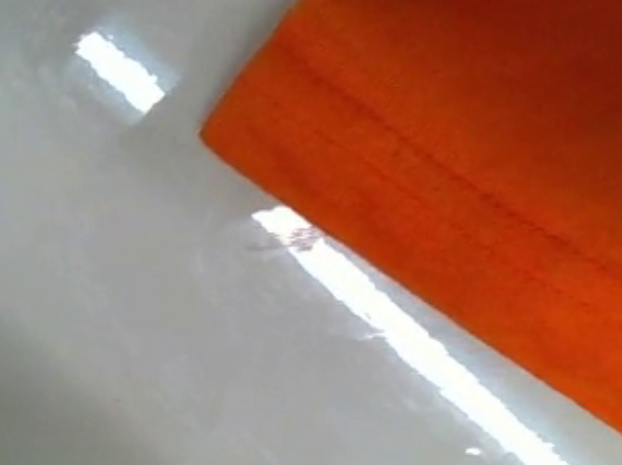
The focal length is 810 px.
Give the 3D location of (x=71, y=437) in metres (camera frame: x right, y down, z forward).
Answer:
(-0.048, 0.041, 0.160)

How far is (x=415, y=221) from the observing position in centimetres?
12.9

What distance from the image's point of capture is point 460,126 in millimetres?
121

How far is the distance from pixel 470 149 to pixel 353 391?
50 mm

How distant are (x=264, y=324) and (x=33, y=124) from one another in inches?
2.02

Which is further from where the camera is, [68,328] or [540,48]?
[68,328]

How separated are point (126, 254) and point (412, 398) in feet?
0.19

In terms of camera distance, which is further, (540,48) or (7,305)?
(7,305)

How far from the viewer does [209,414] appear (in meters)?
0.15

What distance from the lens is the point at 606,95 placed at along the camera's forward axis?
0.382ft

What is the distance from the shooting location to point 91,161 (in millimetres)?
133

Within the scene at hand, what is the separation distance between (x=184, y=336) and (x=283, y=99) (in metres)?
0.05

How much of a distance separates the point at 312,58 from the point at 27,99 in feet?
0.15

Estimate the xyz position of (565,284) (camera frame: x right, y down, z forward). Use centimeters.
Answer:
(4.0, 0.8, 12.9)

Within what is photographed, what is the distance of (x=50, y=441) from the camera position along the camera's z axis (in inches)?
6.35

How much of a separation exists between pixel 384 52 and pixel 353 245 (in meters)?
0.03

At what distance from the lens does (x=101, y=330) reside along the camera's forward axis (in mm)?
147

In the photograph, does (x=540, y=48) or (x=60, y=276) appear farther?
(x=60, y=276)

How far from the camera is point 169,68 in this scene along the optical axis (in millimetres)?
125

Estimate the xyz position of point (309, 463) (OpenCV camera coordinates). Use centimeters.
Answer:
(0.0, 4.5, 15.5)

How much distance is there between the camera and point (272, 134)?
0.13m
